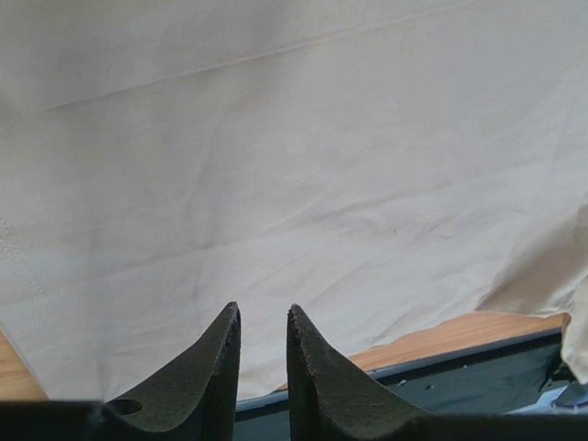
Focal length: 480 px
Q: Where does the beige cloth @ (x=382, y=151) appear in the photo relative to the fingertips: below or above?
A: Above.
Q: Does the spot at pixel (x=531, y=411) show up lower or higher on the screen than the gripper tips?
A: Lower.
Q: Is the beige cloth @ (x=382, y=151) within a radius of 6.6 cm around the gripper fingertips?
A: No.
